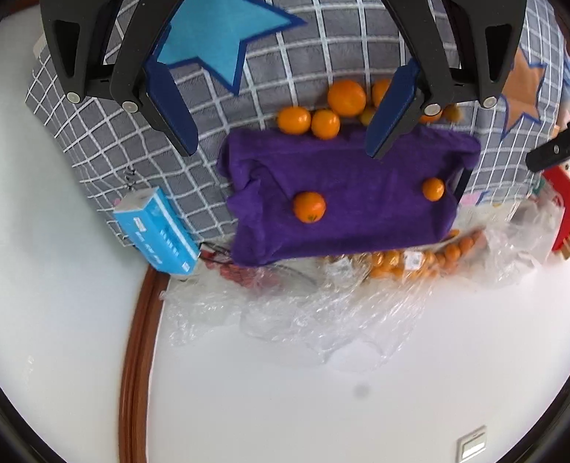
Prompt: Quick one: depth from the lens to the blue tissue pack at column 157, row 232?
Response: approximately 29.5 cm

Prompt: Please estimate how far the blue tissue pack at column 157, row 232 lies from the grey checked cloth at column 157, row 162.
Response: approximately 10.1 cm

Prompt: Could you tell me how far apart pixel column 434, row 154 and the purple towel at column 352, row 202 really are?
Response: approximately 14.4 cm

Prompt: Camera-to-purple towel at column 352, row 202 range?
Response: approximately 32.5 cm

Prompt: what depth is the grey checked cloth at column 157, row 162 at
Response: approximately 26.3 cm

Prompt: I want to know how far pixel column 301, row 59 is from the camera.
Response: approximately 17.8 cm

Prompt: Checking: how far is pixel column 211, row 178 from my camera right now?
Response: approximately 29.6 cm

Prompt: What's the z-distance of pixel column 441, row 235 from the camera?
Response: approximately 33.7 cm

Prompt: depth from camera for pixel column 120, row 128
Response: approximately 22.1 cm

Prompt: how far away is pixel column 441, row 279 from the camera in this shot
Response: approximately 46.7 cm

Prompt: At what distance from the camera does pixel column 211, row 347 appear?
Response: approximately 46.8 cm

